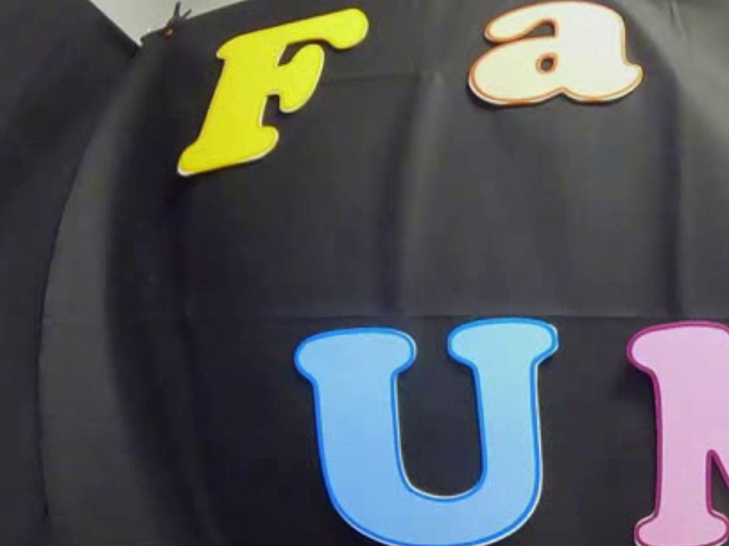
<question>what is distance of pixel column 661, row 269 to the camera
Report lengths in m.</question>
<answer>0.614 meters</answer>
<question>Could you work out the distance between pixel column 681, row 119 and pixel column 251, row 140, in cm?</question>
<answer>65.8 centimeters</answer>
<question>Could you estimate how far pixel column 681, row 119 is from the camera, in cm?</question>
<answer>66.4 centimeters</answer>
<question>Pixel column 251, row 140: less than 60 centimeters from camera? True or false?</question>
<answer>false</answer>
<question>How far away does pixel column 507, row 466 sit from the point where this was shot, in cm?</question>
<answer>62.6 centimeters</answer>
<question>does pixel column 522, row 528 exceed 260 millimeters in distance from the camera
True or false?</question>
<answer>true</answer>
